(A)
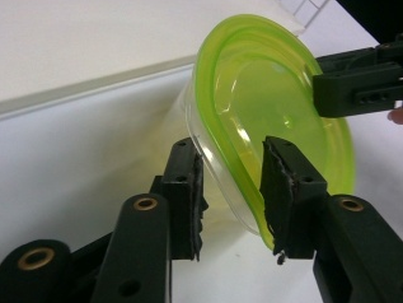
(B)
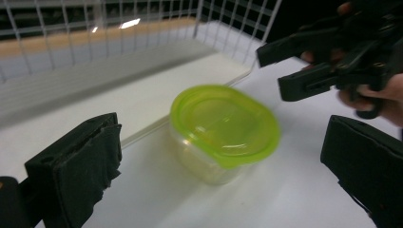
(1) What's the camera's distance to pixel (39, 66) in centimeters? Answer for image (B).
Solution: 27.7 centimetres
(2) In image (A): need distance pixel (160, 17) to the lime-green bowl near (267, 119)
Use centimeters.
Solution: 12.9 centimetres
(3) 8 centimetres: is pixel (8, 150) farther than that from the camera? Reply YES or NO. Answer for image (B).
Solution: YES
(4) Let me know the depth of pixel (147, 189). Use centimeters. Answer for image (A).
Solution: 15.3 centimetres
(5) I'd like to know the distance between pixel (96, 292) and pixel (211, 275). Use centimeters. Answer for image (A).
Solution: 10.5 centimetres
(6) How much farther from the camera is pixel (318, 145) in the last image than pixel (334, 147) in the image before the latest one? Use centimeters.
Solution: 13.6 centimetres
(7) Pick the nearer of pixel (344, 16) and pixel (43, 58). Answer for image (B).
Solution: pixel (344, 16)
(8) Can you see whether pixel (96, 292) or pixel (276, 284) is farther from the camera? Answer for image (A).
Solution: pixel (276, 284)
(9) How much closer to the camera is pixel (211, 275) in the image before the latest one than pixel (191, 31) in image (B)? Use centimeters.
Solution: 38.3 centimetres
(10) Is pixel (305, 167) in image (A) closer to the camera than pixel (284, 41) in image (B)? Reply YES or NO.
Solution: YES
